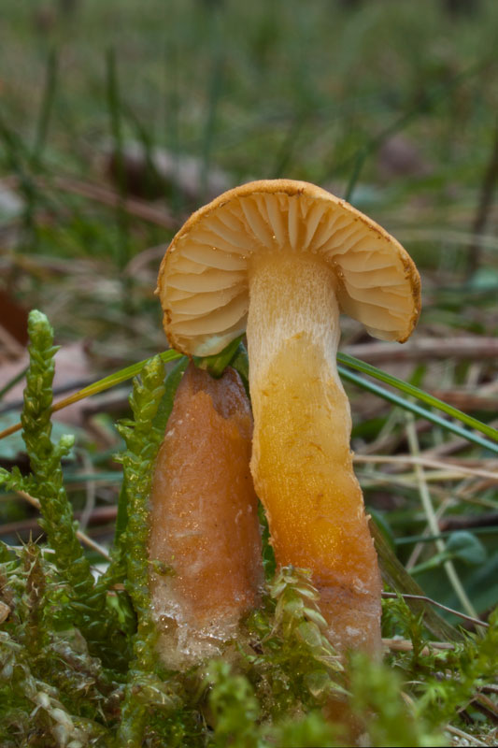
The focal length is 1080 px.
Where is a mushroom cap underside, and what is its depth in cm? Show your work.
Location: (288, 230)
Edge pixels: (161, 267), (409, 258)
Span in the image = √((409 - 161)² + (267 - 258)²) = 248 px
True span ≈ 2.3 cm
Depth = focal length × true span / span in the image = 1080 × 2.3 / 248 = 10.0 cm
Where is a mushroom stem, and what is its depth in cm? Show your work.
Location: (308, 442)
Edge pixels: (275, 251), (345, 650)
Span in the image = √((345 - 275)² + (650 - 251)²) = 405 px
True span ≈ 3.7 cm
Depth = focal length × true span / span in the image = 1080 × 3.7 / 405 = 9.9 cm
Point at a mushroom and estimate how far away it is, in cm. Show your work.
Location: (296, 366)
Edge pixels: (263, 183), (348, 647)
Span in the image = √((348 - 263)² + (647 - 183)²) = 472 px
True span ≈ 4.4 cm
Depth = focal length × true span / span in the image = 1080 × 4.4 / 472 = 10.1 cm
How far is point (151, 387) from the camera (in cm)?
10.0
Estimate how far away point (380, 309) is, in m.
0.11
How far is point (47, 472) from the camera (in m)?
0.10
